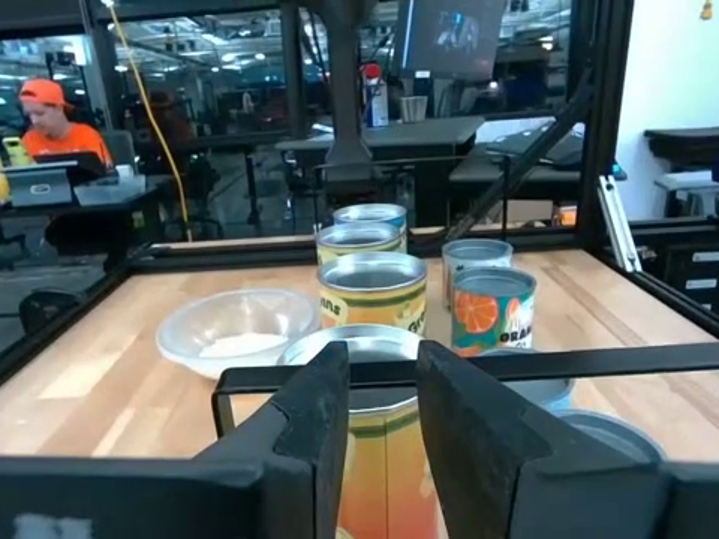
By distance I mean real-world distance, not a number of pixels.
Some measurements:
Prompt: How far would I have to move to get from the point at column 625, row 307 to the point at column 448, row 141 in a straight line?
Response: It comes to 641mm.

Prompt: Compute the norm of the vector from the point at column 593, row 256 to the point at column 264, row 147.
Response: I get 3290mm.

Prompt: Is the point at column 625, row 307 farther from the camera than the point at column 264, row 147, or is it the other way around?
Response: The point at column 264, row 147 is deeper.

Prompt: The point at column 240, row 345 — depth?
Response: 497mm from the camera.

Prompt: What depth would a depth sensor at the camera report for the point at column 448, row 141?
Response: Close to 1105mm.

